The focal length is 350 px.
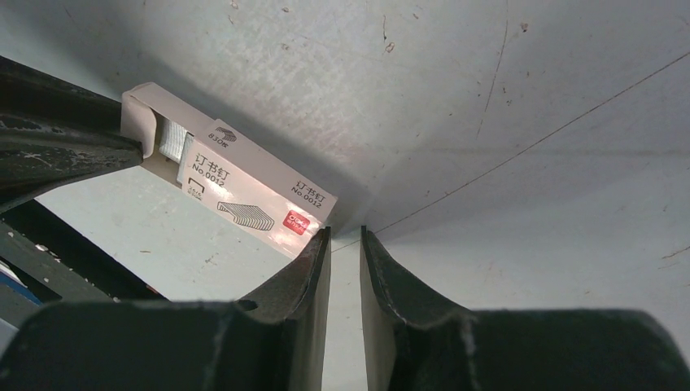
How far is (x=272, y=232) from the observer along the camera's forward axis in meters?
0.132

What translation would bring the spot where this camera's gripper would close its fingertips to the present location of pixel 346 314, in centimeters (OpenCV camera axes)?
(0.1, 4.5, 3.4)

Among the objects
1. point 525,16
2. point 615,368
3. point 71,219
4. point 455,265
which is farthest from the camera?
point 71,219

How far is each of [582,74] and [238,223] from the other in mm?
123

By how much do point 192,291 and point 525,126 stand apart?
18.9 cm

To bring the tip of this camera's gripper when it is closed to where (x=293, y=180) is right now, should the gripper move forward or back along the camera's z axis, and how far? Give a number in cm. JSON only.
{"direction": "back", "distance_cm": 2.3}

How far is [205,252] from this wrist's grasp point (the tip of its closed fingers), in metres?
0.079

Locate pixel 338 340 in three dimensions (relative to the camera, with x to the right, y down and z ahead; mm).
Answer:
(-5, 81, 198)

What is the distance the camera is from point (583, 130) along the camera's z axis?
0.352ft

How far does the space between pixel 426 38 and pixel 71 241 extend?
0.227 metres

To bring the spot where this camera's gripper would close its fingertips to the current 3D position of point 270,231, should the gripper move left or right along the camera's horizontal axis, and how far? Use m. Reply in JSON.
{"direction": "left", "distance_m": 0.028}

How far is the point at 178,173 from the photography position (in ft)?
0.424

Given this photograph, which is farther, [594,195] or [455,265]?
[455,265]

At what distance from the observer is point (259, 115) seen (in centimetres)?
12.8

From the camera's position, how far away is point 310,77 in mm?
116

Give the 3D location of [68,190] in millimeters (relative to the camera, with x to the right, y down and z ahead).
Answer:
(-141, -3, 175)

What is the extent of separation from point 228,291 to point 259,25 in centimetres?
14.1

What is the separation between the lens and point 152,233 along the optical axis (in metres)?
0.180

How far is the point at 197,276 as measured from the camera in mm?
193

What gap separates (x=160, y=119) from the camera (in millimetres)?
119

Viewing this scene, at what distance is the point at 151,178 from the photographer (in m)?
0.158

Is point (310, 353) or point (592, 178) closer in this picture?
point (310, 353)

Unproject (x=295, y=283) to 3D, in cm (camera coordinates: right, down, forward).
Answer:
(-1.3, 2.2, 8.7)

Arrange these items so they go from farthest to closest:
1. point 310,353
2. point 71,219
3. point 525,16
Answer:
point 71,219 → point 525,16 → point 310,353

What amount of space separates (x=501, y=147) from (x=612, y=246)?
0.059 metres

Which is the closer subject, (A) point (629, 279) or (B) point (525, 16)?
(B) point (525, 16)

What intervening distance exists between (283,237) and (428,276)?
6.7 centimetres
